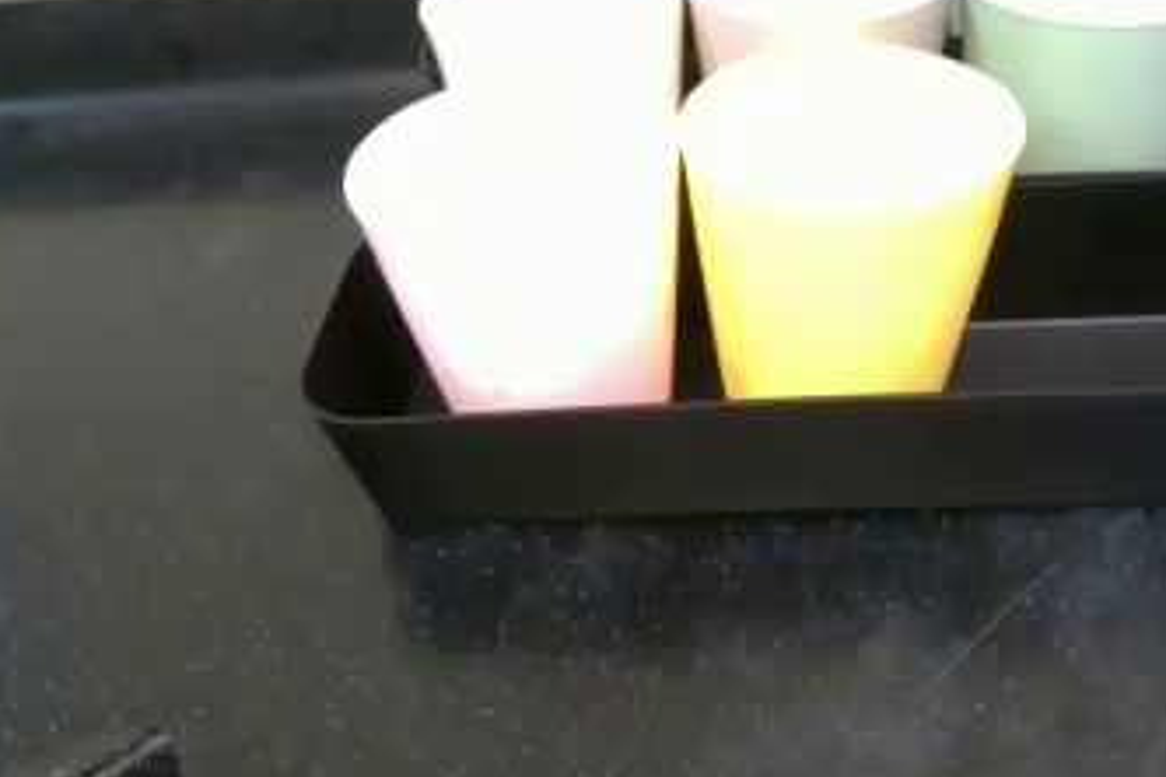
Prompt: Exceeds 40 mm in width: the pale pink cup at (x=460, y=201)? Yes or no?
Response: Yes.

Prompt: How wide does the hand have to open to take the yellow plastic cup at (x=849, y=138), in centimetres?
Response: Approximately 6.5 cm.

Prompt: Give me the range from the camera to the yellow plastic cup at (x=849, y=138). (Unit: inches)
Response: Approximately 10.7 in.

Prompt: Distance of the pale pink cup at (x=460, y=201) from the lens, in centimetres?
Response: Approximately 26.1 cm.

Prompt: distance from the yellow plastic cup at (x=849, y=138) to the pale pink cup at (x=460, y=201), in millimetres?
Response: Approximately 94 mm.

